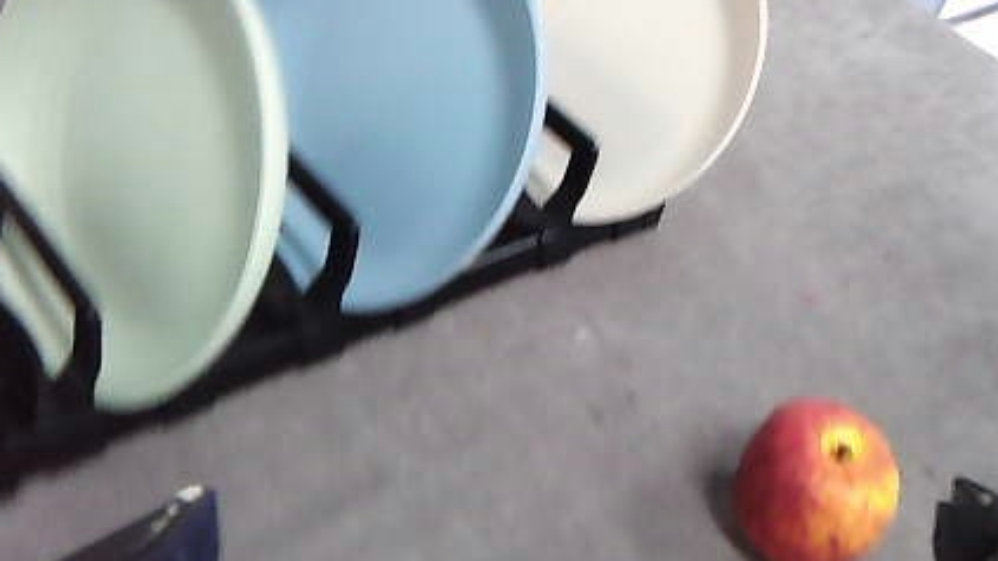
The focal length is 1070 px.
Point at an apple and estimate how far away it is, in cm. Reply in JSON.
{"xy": [817, 486], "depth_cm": 46.5}
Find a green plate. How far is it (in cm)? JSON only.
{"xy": [138, 142], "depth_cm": 46.6}
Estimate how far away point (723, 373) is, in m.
0.58
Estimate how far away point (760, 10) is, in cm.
57.1
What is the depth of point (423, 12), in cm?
52.7
